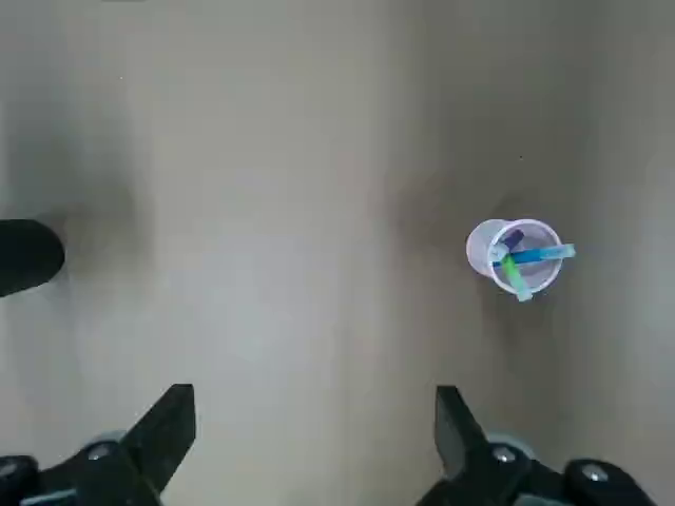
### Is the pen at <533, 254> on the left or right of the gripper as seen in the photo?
right

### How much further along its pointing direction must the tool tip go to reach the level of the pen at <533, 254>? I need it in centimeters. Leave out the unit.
35

